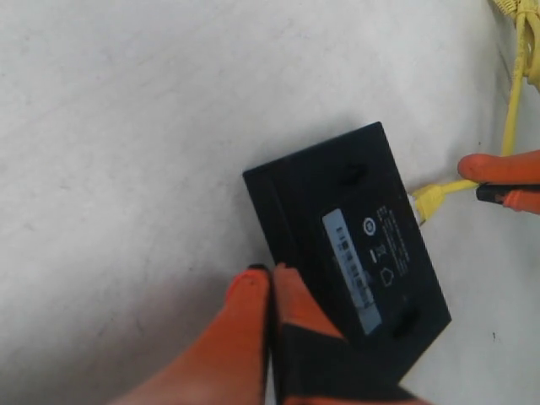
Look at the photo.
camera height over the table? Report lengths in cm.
Roughly 11.3 centimetres.
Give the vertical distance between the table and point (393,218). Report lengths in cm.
Roughly 2.3 centimetres.
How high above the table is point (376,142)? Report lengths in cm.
Roughly 2.3 centimetres.
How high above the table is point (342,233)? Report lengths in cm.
Roughly 2.3 centimetres.
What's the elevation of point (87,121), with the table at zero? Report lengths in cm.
Roughly 0.0 centimetres.
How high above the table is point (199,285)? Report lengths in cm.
Roughly 0.0 centimetres.
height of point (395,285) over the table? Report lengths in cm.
Roughly 2.4 centimetres.
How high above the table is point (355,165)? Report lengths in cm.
Roughly 2.3 centimetres.
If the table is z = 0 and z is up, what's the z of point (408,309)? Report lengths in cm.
Roughly 2.4 centimetres.
